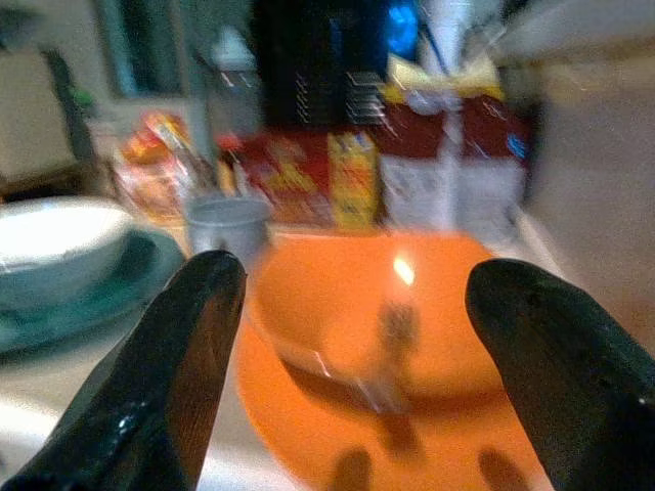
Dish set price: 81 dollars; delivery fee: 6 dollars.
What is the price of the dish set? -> 81 dollars
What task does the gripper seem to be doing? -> It seems to be handling or arranging dishes on a counter.
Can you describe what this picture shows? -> A blurry view past two dark gripper fingers shows dishes and a grey cup on a counter, with colourful packages behind them.
The spot at (x=373, y=326) and the spot at (x=536, y=115): distance? Report lengths in meters. -> Roughly 0.30 m.
Report the point-to-point distance between the spot at (x=325, y=417) and the point seen at (x=394, y=326). Report lengths in meters. -> Roughly 0.10 m.
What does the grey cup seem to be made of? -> Possibly metal or plastic
